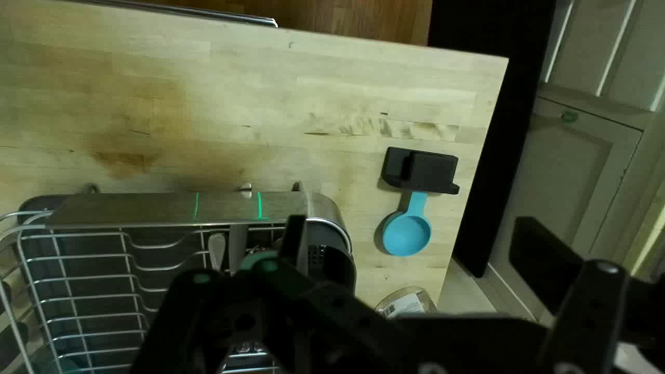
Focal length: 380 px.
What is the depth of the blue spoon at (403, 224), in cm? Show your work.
Real span ≈ 6.3 cm
Edges: (384, 227), (428, 221)
Apparent span = √((428 - 384)² + (227 - 221)²) = 44 px
Depth = focal length · real span / apparent span = 380 · 6.3 / 44 = 54.4 cm
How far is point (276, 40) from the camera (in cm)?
43.6
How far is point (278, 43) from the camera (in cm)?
43.8
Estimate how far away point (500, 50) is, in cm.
111.5
